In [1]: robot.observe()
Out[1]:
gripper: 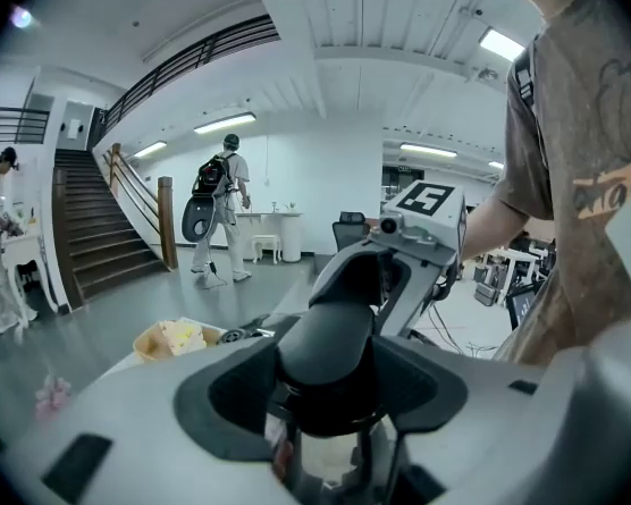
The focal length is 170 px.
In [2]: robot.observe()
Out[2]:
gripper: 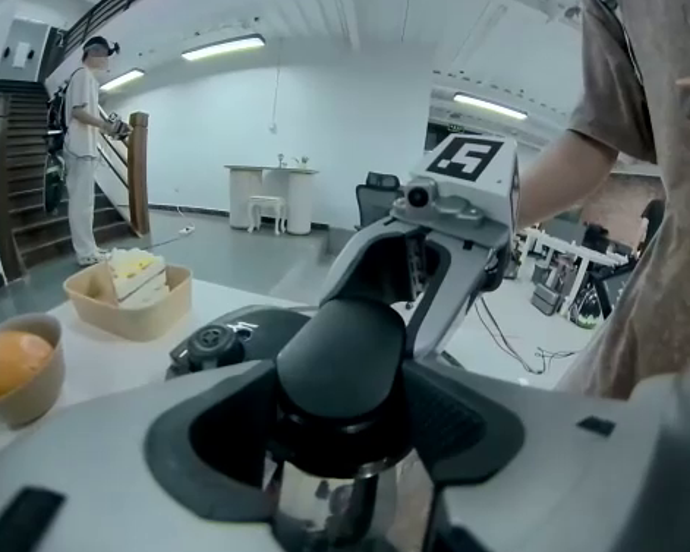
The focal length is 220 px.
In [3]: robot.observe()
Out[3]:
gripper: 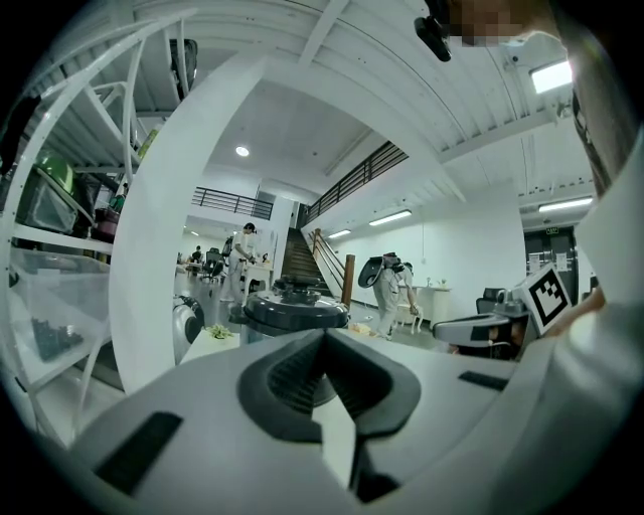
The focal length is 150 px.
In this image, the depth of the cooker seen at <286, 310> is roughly 0.26 metres.
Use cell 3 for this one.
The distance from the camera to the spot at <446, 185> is 2.20 metres.
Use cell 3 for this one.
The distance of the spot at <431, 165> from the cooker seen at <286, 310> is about 2.51 metres.
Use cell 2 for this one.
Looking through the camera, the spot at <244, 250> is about 1.92 metres away.
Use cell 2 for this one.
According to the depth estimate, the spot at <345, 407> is 0.08 metres from the camera.
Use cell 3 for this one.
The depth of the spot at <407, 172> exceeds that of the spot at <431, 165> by 0.48 metres.
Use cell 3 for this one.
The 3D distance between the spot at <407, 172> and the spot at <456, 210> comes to 1.36 metres.
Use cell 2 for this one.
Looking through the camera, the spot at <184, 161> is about 2.66 metres away.
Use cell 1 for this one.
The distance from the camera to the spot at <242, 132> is 2.69 metres.
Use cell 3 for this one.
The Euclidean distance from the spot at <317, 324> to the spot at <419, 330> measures 2.72 metres.
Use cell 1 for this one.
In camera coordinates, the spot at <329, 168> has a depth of 2.64 metres.
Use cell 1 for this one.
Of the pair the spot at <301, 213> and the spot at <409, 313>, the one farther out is the spot at <301, 213>.
